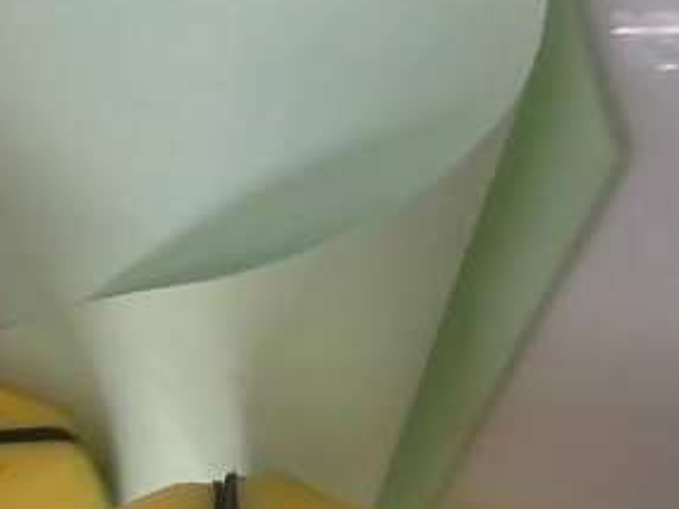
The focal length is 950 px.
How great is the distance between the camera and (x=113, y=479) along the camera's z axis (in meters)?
0.123

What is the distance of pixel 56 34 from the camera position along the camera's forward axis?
11.0 cm

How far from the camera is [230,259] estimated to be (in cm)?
10.2

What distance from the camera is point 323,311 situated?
0.094 metres

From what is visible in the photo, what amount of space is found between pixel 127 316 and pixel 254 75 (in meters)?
0.036

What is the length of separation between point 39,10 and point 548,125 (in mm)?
66

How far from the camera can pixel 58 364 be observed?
0.412ft

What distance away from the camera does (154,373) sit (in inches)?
4.41

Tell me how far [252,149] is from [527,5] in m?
0.033

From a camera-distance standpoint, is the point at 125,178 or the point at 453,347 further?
the point at 125,178

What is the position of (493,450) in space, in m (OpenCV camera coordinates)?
(0.013, 0.017, 0.088)

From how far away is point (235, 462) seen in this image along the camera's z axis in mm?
106

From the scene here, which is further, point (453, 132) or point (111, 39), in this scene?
point (111, 39)

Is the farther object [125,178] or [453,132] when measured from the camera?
[125,178]

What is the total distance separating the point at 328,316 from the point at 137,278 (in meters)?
0.030

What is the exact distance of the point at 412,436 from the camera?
93 mm

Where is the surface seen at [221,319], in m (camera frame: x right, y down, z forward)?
(-0.013, 0.007, 0.102)

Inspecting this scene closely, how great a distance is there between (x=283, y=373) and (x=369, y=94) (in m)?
0.031

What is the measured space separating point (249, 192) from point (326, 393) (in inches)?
0.86

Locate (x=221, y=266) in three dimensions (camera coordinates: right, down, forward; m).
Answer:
(-0.013, 0.001, 0.103)

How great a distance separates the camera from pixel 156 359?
111 millimetres
